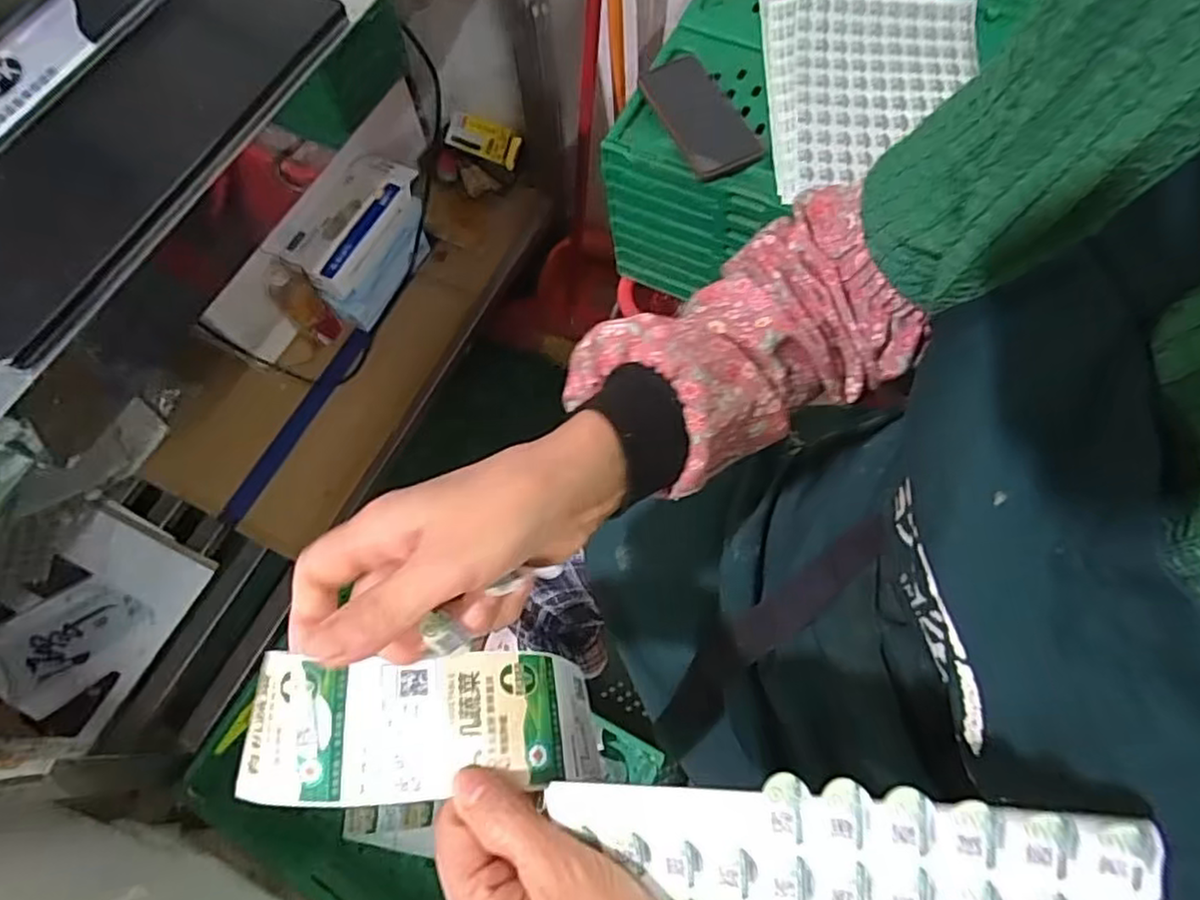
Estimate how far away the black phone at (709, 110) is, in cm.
70.3
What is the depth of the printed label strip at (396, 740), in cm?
29.4
